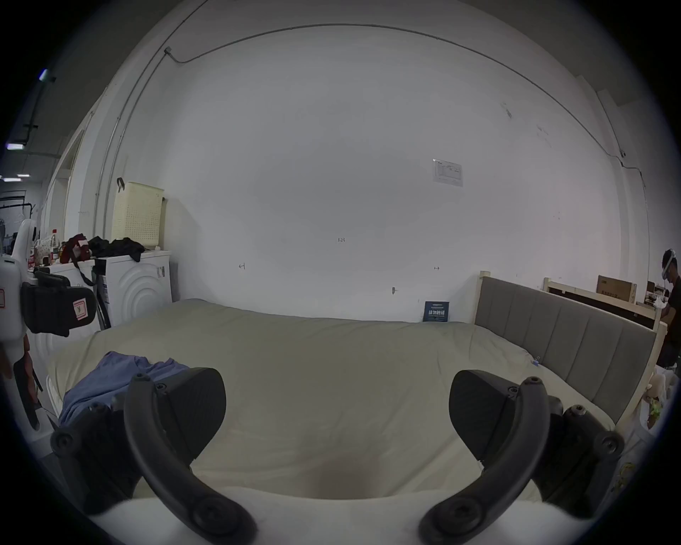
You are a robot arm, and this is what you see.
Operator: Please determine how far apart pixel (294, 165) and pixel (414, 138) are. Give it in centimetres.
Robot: 79.4 cm
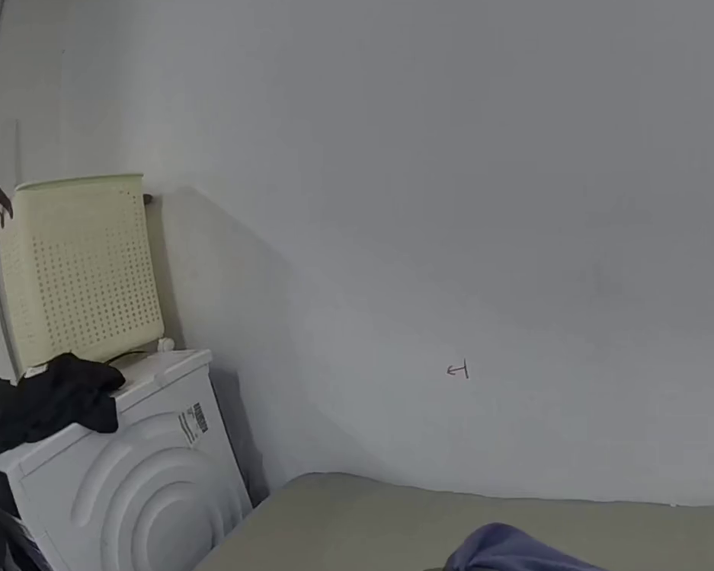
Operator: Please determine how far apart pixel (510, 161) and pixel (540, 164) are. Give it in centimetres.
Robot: 5.6 cm
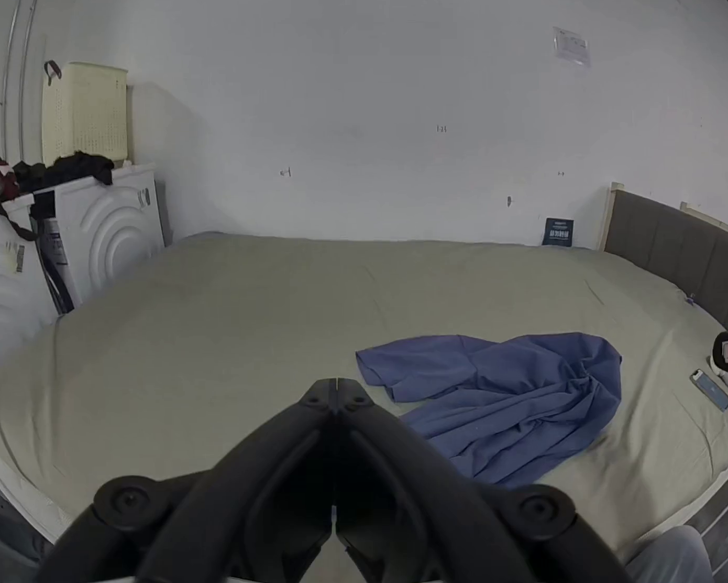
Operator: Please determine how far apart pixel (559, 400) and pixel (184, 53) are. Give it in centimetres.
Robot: 169.9 cm
